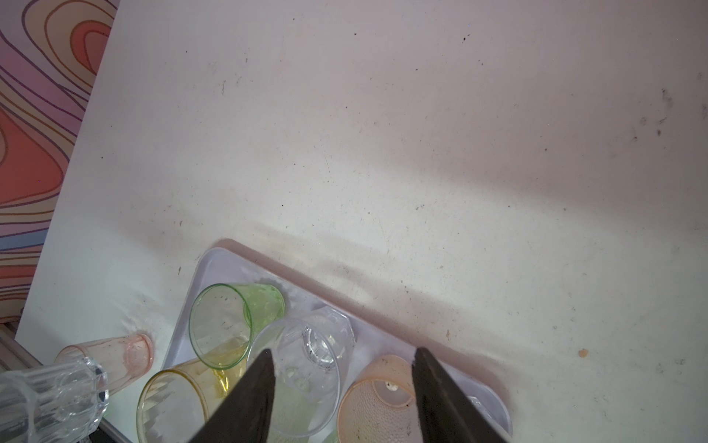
Let me know whether the point at 443,46 is farther from the camera than 0.16 m.
Answer: Yes
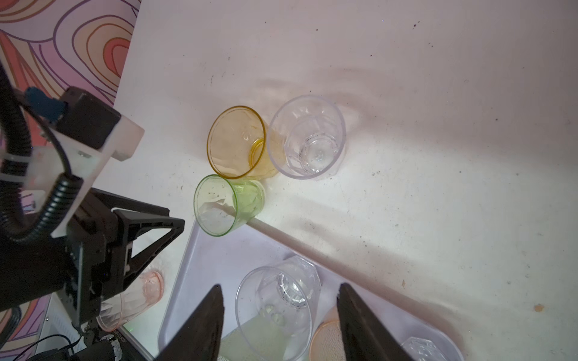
Let me know whether the point at 332,66 is farther from the camera than 0.18 m.
Answer: Yes
